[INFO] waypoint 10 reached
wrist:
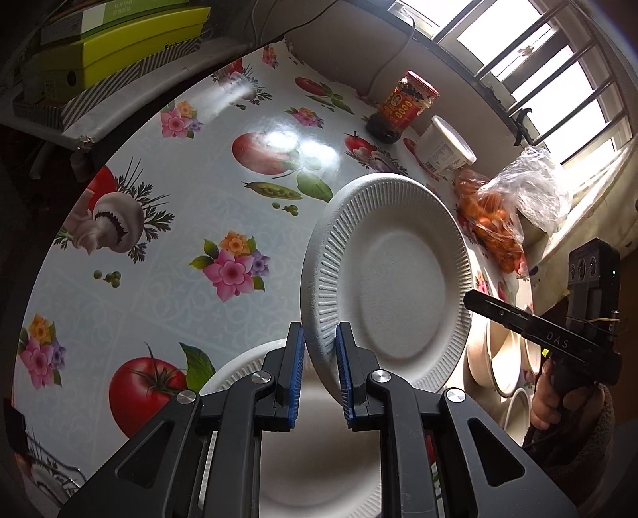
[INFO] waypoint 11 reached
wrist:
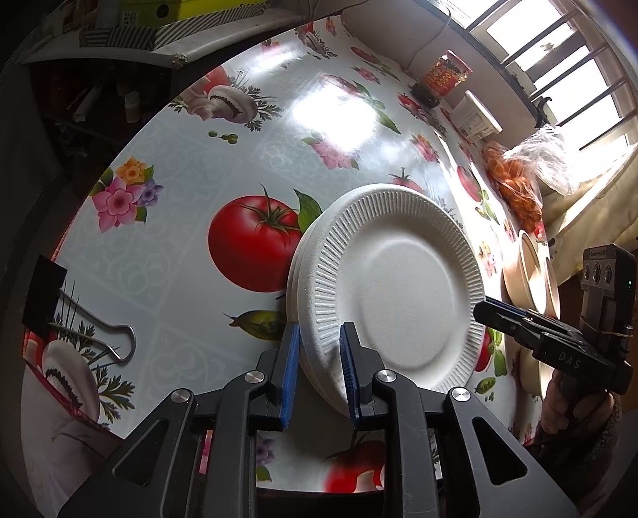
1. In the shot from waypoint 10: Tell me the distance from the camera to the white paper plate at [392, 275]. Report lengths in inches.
The camera is 6.4 inches from the white paper plate at [392, 275].
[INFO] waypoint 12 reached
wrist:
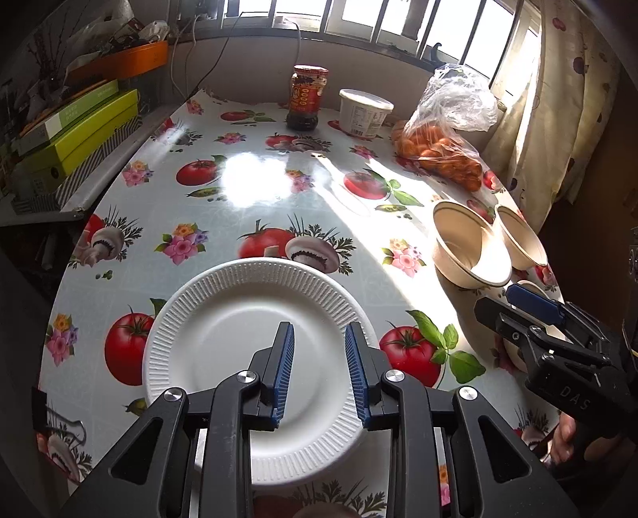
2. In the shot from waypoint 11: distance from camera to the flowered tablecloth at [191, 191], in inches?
It's about 5.7 inches away.
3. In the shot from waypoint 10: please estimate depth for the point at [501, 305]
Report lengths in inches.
Approximately 6.4 inches.
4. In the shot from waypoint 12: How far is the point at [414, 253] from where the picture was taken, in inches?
About 11.0 inches from the camera.
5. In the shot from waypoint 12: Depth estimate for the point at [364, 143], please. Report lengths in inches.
The depth is 18.0 inches.
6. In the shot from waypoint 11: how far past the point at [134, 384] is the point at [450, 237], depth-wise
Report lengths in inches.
Looks like 3.7 inches.
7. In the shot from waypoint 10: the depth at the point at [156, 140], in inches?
7.0 inches from the camera.
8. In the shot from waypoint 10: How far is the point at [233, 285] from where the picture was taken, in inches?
Close to 6.9 inches.
